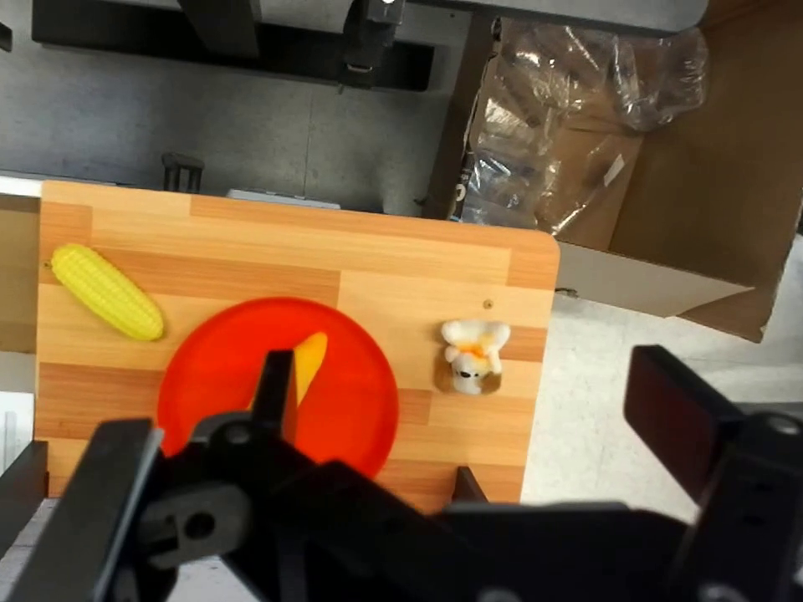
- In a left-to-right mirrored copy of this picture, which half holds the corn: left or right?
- Right
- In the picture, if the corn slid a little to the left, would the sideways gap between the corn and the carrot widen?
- Yes
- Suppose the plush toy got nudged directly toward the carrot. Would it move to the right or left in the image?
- Left
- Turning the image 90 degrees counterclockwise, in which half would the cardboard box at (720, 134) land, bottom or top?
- Top
